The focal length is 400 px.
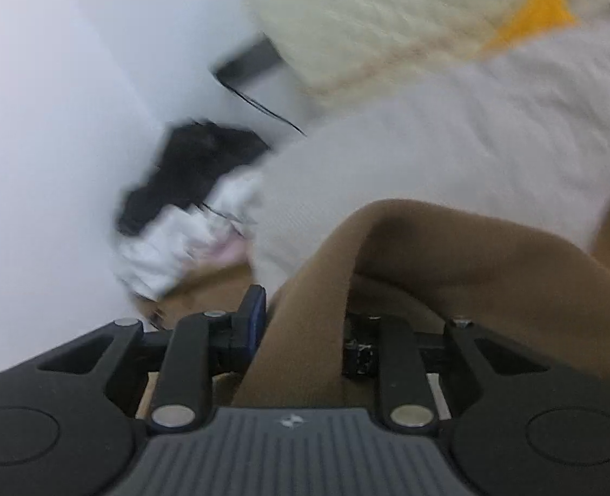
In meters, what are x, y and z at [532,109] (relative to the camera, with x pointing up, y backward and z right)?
(0.186, -0.487, 0.319)

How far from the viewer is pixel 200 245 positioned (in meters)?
0.829

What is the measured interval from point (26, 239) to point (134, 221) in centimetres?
26.1

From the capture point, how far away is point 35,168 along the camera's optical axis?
0.708 metres

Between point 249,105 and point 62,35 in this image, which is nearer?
point 62,35

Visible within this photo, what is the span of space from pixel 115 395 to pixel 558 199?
1.636ft

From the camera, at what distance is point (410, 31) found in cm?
75.6

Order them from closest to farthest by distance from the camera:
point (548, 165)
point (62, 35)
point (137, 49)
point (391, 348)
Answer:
1. point (391, 348)
2. point (548, 165)
3. point (62, 35)
4. point (137, 49)

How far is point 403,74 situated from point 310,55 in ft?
0.692

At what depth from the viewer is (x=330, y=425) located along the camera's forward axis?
63mm

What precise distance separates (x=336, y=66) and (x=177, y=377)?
2.897 feet

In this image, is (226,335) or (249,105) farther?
(249,105)

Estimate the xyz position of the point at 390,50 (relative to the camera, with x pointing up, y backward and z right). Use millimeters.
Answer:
(416, -790, 183)

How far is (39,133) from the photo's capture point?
28.30 inches

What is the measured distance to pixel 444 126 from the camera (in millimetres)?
550

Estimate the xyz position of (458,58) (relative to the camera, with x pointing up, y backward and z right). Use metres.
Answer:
(0.382, -0.737, 0.318)

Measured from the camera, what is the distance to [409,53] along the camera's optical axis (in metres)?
0.785

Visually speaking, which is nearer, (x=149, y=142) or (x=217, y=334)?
(x=217, y=334)

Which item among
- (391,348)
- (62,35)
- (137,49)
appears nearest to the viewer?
(391,348)

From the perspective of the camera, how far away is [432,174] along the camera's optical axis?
52.0 centimetres

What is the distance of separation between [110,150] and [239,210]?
0.385 meters

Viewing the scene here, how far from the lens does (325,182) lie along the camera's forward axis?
61.4 centimetres

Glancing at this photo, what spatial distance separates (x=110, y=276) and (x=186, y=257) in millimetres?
204
